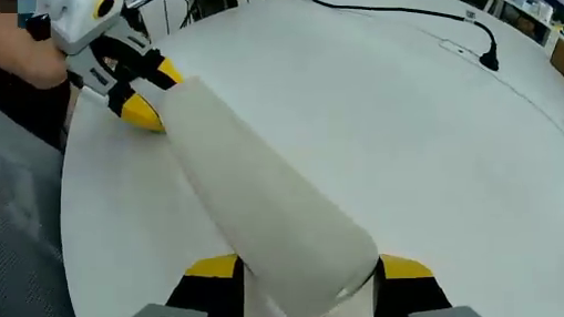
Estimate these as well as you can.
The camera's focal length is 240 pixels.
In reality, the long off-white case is 5.7 cm wide.
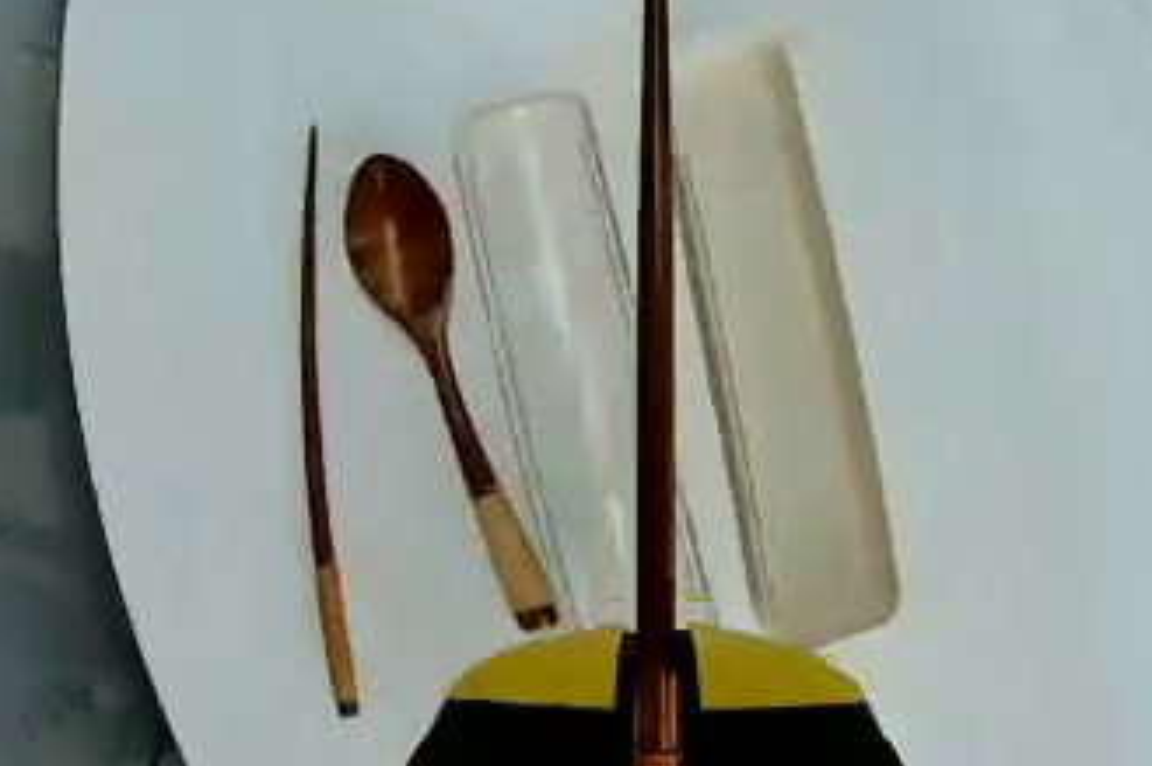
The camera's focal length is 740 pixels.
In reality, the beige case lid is 5.8 cm wide.
